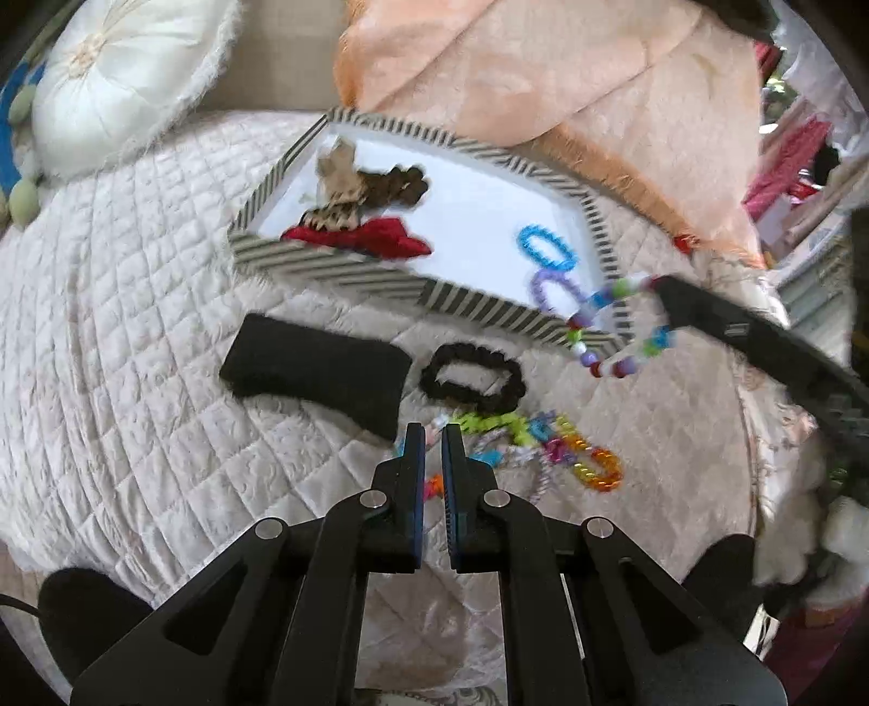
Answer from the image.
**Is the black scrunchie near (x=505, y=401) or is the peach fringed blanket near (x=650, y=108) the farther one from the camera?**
the peach fringed blanket

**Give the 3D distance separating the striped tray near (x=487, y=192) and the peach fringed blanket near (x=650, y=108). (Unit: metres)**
0.311 m

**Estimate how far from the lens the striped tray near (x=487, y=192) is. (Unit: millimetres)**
337 mm

